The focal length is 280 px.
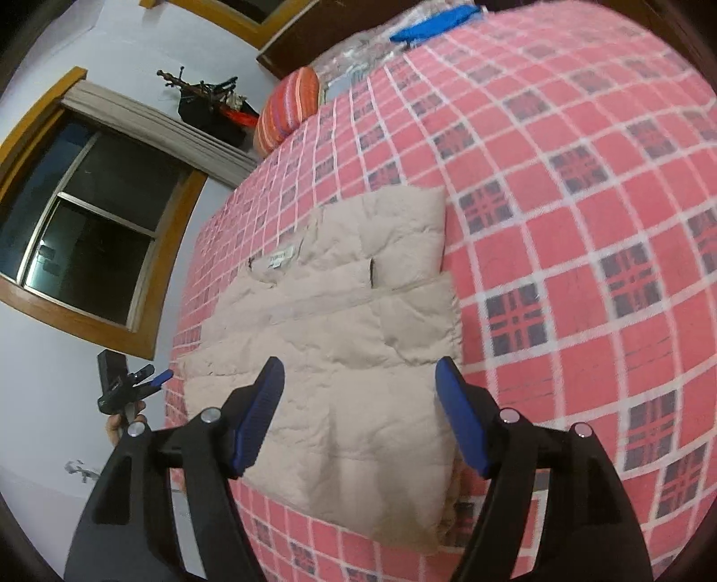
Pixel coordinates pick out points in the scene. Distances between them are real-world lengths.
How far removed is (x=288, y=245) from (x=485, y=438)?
1.219ft

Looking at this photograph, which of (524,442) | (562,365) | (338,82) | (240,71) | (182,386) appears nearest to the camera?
(524,442)

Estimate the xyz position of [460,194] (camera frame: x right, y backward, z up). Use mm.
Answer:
(93, -233, 93)

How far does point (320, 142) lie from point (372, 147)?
17.4 centimetres

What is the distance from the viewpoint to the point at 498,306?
184 millimetres

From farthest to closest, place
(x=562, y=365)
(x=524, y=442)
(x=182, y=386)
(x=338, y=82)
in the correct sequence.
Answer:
(x=338, y=82) → (x=182, y=386) → (x=562, y=365) → (x=524, y=442)

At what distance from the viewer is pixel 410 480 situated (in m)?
0.152

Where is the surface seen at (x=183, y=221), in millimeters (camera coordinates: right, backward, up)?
(-1284, -1648, 529)

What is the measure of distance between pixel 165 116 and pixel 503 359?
2.615m

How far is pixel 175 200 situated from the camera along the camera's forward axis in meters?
1.651

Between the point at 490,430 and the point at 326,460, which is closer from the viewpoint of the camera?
the point at 490,430

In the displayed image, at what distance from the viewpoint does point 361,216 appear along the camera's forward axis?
0.282 meters

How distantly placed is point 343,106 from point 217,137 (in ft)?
7.063

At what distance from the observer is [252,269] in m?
0.434

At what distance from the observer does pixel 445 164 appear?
0.253m

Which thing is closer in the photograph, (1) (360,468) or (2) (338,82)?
(1) (360,468)

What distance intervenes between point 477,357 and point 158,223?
210.5 centimetres

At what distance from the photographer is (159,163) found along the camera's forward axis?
1584 mm

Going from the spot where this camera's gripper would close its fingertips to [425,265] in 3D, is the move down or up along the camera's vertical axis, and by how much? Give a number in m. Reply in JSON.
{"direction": "up", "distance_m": 0.058}

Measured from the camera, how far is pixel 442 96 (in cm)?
28.9

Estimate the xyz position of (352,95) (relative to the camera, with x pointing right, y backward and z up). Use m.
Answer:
(-0.017, -0.464, 0.414)

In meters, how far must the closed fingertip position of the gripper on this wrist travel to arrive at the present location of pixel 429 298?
0.074

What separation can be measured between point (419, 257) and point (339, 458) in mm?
168

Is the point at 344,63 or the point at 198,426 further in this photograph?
the point at 344,63

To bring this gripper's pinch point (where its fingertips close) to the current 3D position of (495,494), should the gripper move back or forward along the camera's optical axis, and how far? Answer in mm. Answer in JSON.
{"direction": "back", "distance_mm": 80}

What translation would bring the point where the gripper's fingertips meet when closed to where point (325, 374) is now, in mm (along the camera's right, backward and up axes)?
(-29, -89, -29)

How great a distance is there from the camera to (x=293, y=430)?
21.3 centimetres
